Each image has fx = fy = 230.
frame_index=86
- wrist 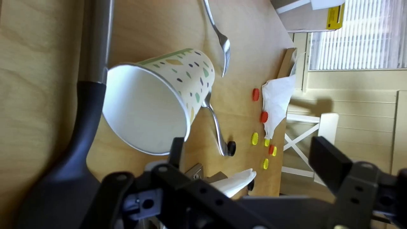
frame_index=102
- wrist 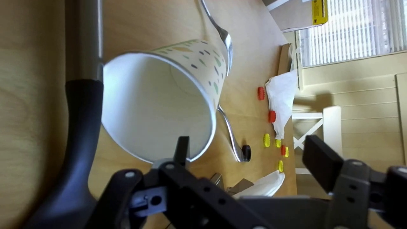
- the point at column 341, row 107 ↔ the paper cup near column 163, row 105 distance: 1506 mm.
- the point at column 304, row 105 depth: 1528 mm.
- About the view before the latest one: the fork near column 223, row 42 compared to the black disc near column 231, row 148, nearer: The fork.
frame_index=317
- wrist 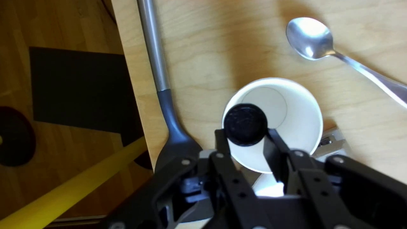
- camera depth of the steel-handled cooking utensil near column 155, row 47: 303 mm.
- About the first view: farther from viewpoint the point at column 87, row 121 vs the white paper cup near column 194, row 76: The white paper cup near column 194, row 76.
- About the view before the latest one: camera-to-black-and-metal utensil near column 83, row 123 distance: 134 mm.
